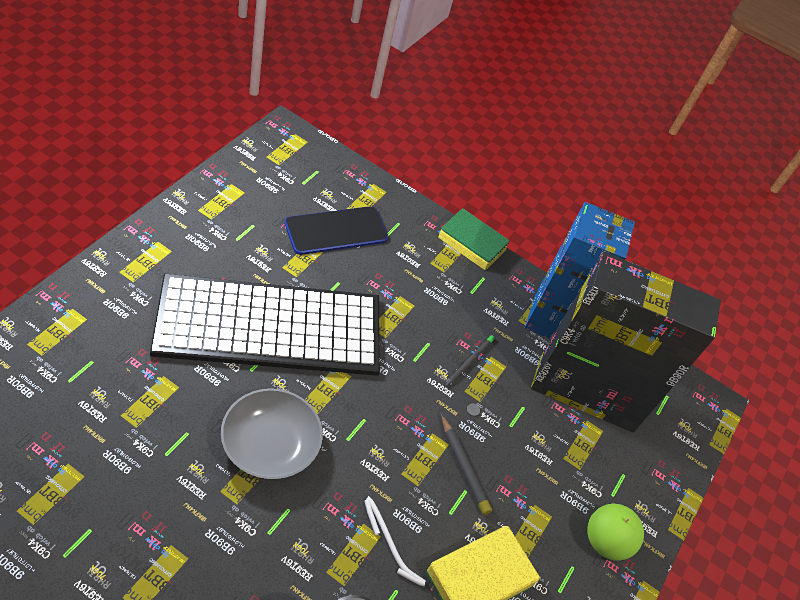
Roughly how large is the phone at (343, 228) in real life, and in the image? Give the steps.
Actual size ~ 14.7 cm
Endpoints: (289, 236), (382, 223)
Apparent size = sqrt((382 - 289)**2 + (236 - 223)**2) = 94 px
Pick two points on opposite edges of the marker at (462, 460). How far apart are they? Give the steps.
Actual size ~ 14.7 cm
Endpoints: (440, 413), (488, 513)
Apparent size = sqrt((488 - 440)**2 + (513 - 413)**2) = 111 px
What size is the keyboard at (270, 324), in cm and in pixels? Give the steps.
Actual size ~ 29.9 cm
Endpoints: (156, 315), (378, 333)
Apparent size = sqrt((378 - 156)**2 + (333 - 315)**2) = 223 px
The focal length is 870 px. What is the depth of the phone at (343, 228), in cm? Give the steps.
Depth = focal length * actual size / apparent size = 870 * 14.7 / 94 = 136.1 cm
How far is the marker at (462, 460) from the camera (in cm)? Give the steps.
Depth = focal length * actual size / apparent size = 870 * 14.7 / 111 = 115.2 cm
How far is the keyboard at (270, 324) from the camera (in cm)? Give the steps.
Depth = focal length * actual size / apparent size = 870 * 29.9 / 223 = 116.7 cm
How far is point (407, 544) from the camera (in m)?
1.04
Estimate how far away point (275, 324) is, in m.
1.18
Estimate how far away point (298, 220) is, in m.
1.31
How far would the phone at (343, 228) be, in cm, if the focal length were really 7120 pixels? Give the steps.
Depth = focal length * actual size / apparent size = 7120 * 14.7 / 94 = 1113.4 cm
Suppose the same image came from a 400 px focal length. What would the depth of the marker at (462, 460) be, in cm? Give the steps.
Depth = focal length * actual size / apparent size = 400 * 14.7 / 111 = 53.0 cm
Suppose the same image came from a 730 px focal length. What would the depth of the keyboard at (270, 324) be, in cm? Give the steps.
Depth = focal length * actual size / apparent size = 730 * 29.9 / 223 = 97.9 cm
